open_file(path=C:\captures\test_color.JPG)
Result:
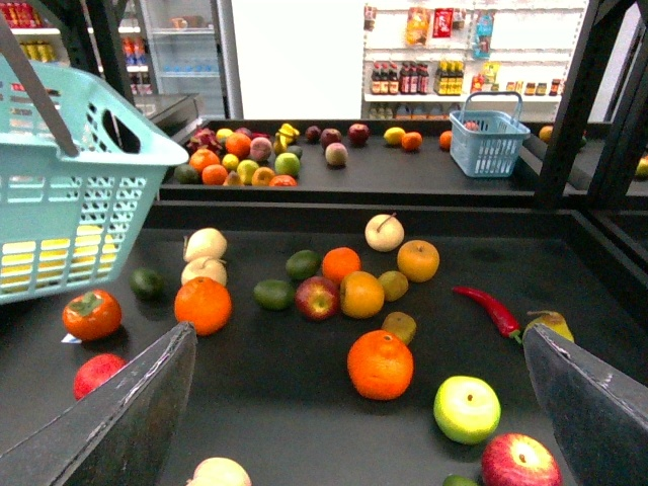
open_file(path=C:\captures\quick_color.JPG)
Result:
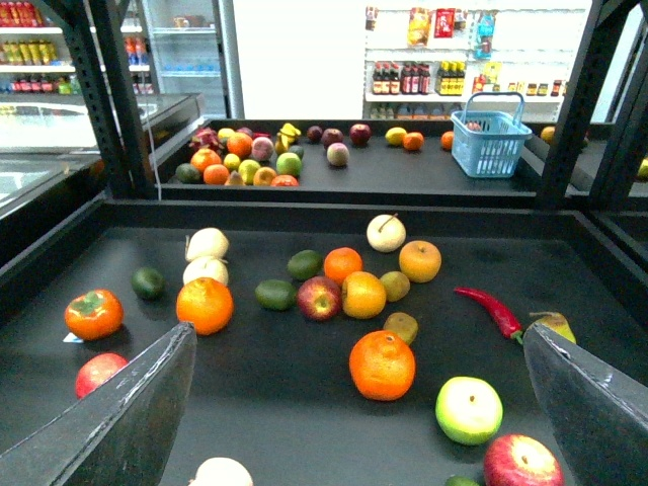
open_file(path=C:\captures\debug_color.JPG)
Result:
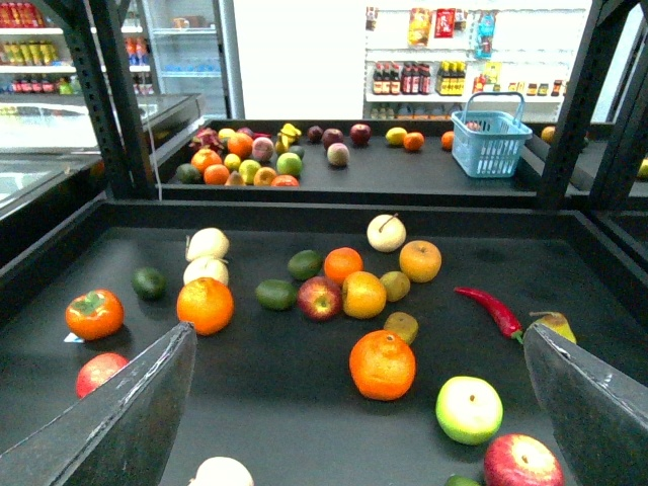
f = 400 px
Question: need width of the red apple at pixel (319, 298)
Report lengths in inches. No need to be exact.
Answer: approx. 3 inches

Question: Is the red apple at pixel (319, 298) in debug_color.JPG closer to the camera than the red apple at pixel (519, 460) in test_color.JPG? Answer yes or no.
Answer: no

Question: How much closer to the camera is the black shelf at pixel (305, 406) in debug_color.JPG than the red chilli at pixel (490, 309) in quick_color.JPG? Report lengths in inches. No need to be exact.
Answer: 6 inches

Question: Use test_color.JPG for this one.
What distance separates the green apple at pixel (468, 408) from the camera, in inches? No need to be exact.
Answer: approx. 20 inches

